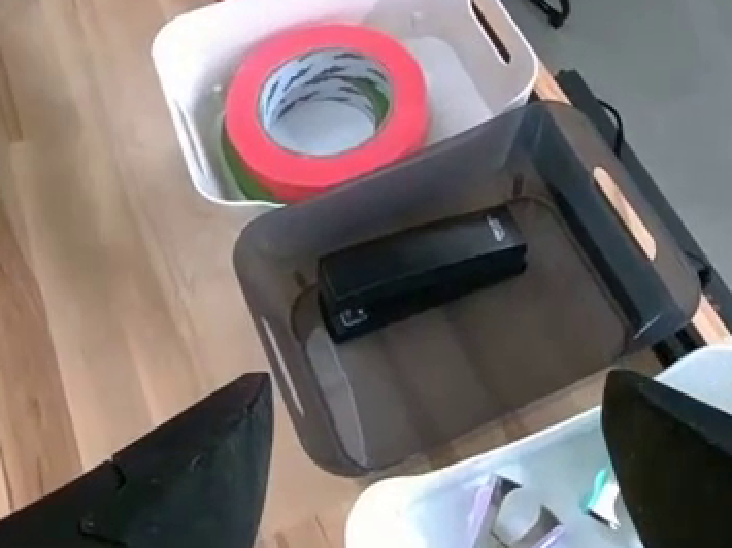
distance from fingertips to the stapler? Report lengths in centimeters.
roughly 24.8 centimeters
